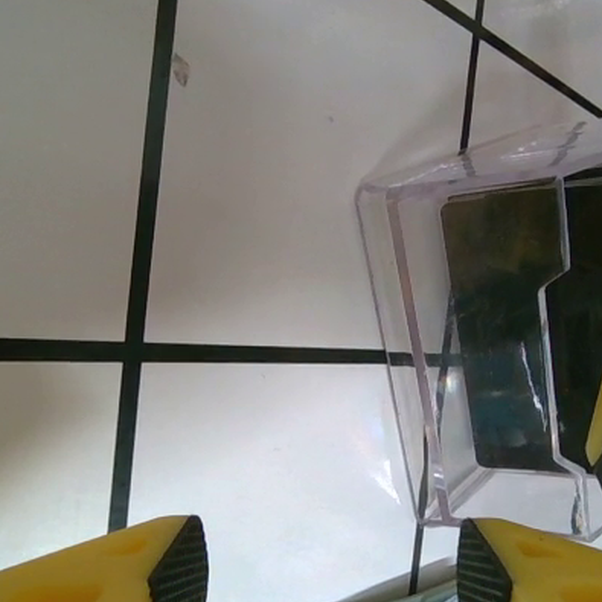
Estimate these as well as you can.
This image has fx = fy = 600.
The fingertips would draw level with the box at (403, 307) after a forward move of 0.087 m.
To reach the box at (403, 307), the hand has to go right.
